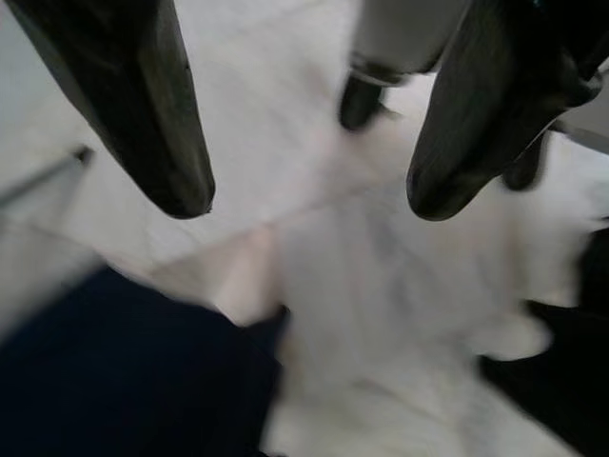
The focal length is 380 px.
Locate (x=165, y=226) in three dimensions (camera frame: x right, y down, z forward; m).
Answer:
(-0.221, -0.016, 0.598)

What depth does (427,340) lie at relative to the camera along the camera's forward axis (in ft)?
1.94

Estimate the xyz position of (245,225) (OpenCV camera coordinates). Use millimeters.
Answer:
(-92, -17, 594)

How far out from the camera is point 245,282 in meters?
0.60

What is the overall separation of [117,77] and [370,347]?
0.58 meters

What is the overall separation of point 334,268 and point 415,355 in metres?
0.19

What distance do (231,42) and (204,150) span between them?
57.7 cm

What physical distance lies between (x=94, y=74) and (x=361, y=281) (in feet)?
1.80

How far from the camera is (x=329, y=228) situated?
23.30 inches

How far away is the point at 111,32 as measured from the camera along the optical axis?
0.06 meters

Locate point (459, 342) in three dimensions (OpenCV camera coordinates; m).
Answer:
(0.242, 0.166, 0.588)

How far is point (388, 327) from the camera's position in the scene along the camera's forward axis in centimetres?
59.2

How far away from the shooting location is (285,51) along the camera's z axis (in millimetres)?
585

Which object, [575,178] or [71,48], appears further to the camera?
[575,178]

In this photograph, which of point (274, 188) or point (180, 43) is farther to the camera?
point (274, 188)

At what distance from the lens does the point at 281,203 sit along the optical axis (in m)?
0.59

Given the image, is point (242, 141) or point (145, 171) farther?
point (242, 141)

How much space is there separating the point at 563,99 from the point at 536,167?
615 millimetres

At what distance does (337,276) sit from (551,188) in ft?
1.19

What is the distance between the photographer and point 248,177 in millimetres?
592

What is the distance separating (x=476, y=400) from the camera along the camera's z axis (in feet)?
1.93
